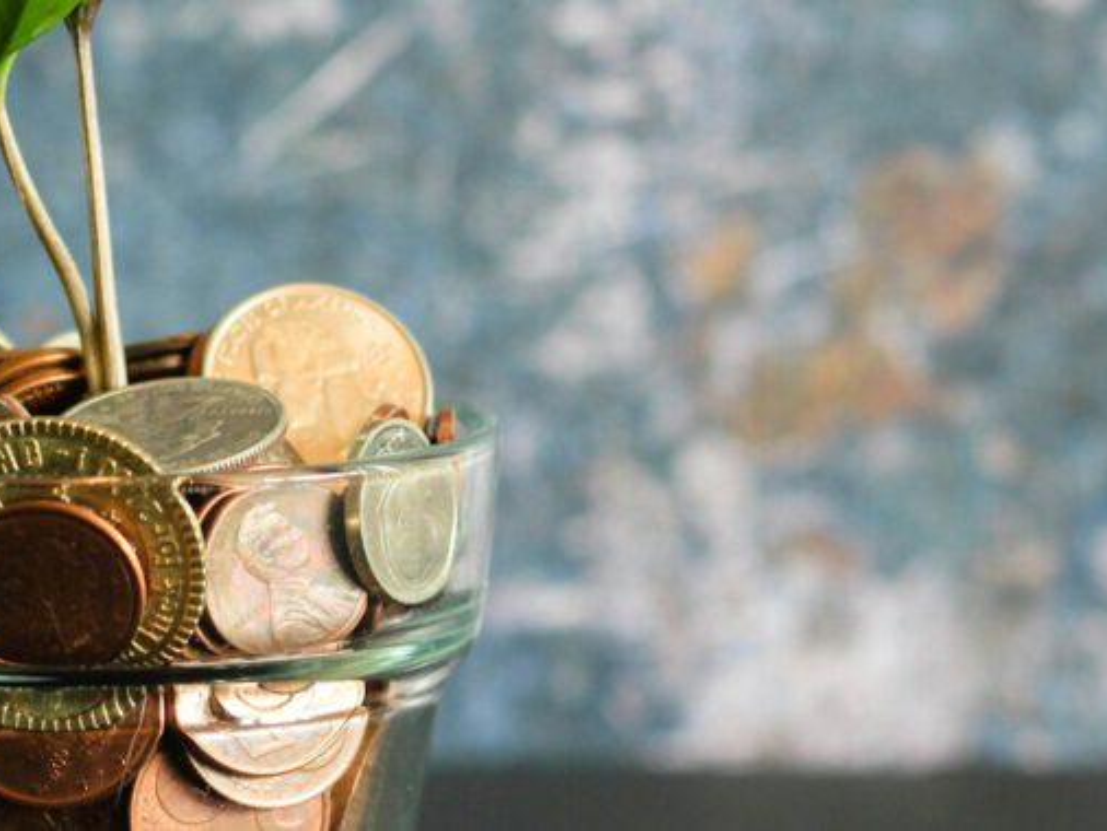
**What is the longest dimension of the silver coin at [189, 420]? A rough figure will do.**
1 inch

